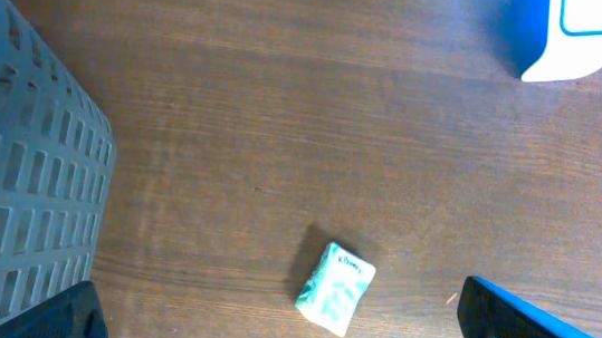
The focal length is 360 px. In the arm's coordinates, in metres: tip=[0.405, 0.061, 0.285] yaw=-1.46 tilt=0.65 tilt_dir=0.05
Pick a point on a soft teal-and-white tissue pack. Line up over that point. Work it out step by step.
Soft teal-and-white tissue pack: pixel (337, 283)
Going straight down, the gripper lands at: (270, 256)
Gap right in the picture ≈ 0.067 m
Gap up in the picture ≈ -0.026 m
Picture right, in the arm's axes = (cos(yaw), sin(yaw)) = (cos(-1.46), sin(-1.46)) = (0.111, -0.994)
Picture up, in the arm's axes = (-sin(yaw), cos(yaw)) = (0.994, 0.111)
Move = gap right · picture right + gap up · picture up = 0.067 · (0.111, -0.994) + (-0.026) · (0.994, 0.111) = (-0.018, -0.069) m
New position = tip + move = (0.405, 0.061) + (-0.018, -0.069) = (0.387, -0.008) m
Distance to move = √((-0.018)² + (-0.069)²) = 0.071 m
Lined up to begin with (within 0.02 m)? 0.071 ≥ 0.02, so no
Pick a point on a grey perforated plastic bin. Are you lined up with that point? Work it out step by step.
Grey perforated plastic bin: pixel (19, 144)
Going straight down, the gripper lands at: (270, 256)
Gap right in the picture ≈ -0.151 m
Gap up in the picture ≈ 0.070 m
Picture right, in the arm's axes = (cos(yaw), sin(yaw)) = (cos(-1.46), sin(-1.46)) = (0.111, -0.994)
Picture up, in the arm's axes = (-sin(yaw), cos(yaw)) = (0.994, 0.111)
Move = gap right · picture right + gap up · picture up = -0.151 · (0.111, -0.994) + 0.070 · (0.994, 0.111) = (0.053, 0.158) m
New position = tip + move = (0.405, 0.061) + (0.053, 0.158) = (0.458, 0.219) m
Distance to move = √(0.053² + 0.158²) = 0.167 m
Lined up (within 0.02 m)? 0.167 ≥ 0.02, so no
